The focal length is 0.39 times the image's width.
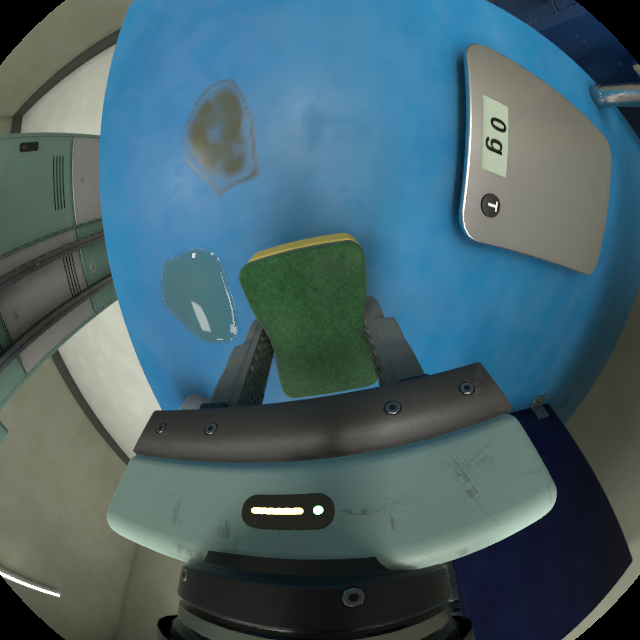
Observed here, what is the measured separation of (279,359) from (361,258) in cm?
7.4

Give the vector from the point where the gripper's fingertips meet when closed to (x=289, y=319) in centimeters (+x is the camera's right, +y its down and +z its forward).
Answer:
(-1.3, -0.1, -2.2)

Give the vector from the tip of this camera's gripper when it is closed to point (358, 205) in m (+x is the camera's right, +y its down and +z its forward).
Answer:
(0.029, -0.079, 0.002)

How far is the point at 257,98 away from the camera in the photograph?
0.115 m

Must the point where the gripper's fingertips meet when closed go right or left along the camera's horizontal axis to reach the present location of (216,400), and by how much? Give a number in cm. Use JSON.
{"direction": "left", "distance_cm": 3.9}

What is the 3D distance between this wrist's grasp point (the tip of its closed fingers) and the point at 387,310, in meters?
0.071

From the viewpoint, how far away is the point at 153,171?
0.134 meters

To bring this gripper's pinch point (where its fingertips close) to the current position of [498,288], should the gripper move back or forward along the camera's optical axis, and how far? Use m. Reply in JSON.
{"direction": "forward", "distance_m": 0.031}

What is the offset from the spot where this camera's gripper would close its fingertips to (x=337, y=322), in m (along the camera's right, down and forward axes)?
(0.012, 0.001, -0.021)

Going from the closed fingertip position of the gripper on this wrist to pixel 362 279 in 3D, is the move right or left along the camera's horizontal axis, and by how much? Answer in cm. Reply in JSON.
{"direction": "right", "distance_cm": 2.4}

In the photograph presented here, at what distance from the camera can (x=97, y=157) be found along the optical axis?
1.291ft

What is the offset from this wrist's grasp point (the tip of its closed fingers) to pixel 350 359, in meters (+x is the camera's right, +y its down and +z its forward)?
(0.021, 0.023, -0.008)

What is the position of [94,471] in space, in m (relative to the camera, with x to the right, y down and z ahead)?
(-2.278, 1.531, 1.391)

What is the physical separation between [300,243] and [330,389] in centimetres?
9.3

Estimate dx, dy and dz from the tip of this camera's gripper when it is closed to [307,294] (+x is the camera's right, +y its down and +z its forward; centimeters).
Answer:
(-0.3, -1.4, -2.8)

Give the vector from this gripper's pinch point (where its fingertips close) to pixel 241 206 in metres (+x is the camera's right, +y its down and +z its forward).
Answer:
(-0.052, -0.080, 0.001)

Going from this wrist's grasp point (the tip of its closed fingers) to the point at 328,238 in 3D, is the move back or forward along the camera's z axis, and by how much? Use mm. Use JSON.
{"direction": "back", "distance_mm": 26}

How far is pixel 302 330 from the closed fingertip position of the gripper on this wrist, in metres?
0.020

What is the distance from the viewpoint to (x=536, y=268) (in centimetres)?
17.2

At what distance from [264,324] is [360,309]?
5.2 centimetres
